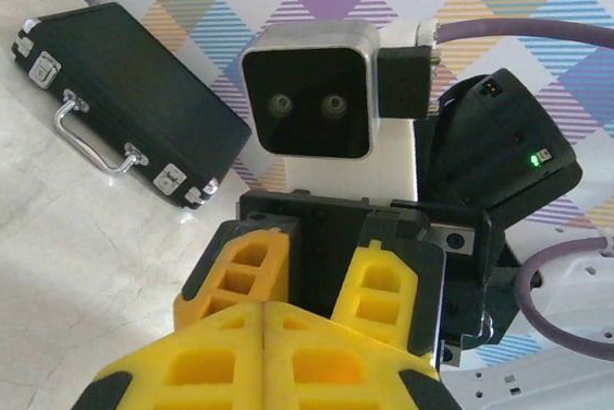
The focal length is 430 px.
depth of the black case located at (125, 93) -> Relative to the camera, the black case located at (125, 93) sits at a depth of 52.2 cm.
How long is the black case located at (125, 93) in reality? -> The length of the black case located at (125, 93) is about 28.9 cm.
